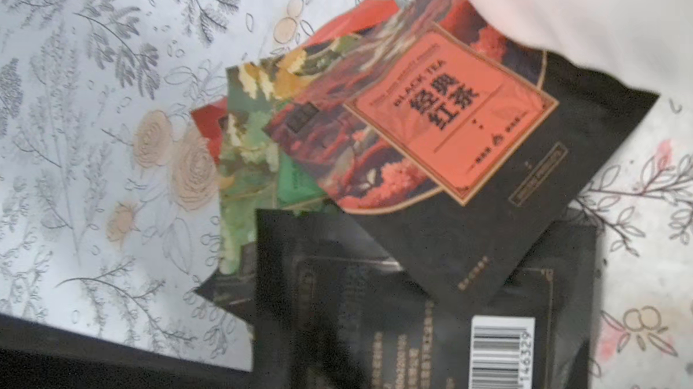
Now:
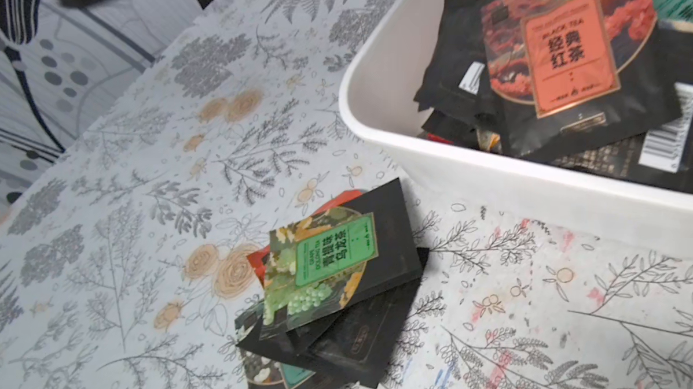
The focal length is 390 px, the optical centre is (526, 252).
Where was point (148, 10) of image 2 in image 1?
out of view
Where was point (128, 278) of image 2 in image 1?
[73, 152]
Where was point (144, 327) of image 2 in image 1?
[96, 235]
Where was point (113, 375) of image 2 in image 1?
[71, 301]
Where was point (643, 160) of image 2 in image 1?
out of view
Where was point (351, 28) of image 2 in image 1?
out of view
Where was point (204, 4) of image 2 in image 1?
out of view
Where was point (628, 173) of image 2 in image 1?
out of view
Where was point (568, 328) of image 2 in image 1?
out of view
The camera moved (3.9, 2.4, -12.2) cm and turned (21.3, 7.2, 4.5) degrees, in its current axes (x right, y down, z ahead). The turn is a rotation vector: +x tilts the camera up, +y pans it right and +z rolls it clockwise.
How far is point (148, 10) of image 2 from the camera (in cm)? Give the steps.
Match in image 1: out of view, so can't triangulate
Depth by eye: about 49.8 cm
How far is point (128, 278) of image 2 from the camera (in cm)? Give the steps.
Match in image 1: (73, 152)
Lens distortion: small
With the camera's turn undone = (73, 152) rotated by (-21.3, -7.2, -4.5) degrees = (-58, 339)
Shift in x = -58 - 128 = -186 px
Pixels from centre = -58 - 526 = -584 px
Depth = (focal length * move right - pixels from centre * move ahead) / shift = (390 * 3.9 - (-584) * (-12.2)) / (-186) = (1521 - 7124.8) / (-186) = -5603.8 / (-186) = 30.1 cm
